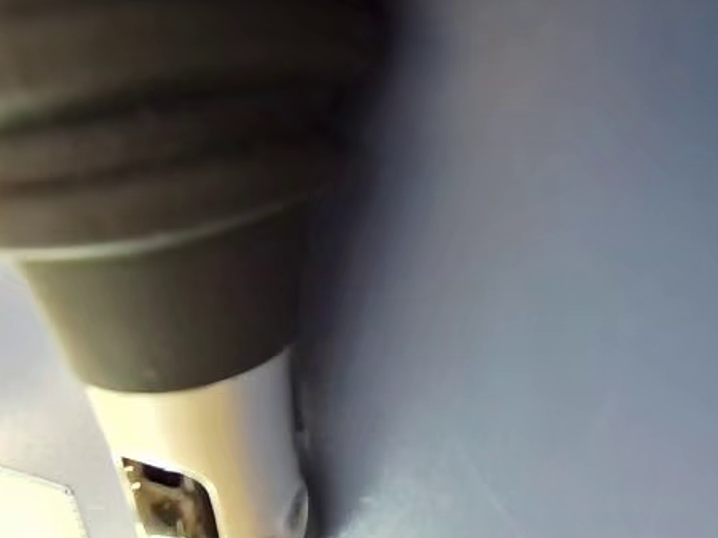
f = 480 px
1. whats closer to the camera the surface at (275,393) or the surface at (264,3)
That's the surface at (264,3).
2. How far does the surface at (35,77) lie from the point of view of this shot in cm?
6.8 centimetres.
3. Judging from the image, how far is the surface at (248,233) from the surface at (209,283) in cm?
My estimate is 1.1 centimetres.
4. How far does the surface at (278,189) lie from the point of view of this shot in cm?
It's roughly 8.2 centimetres from the lens.
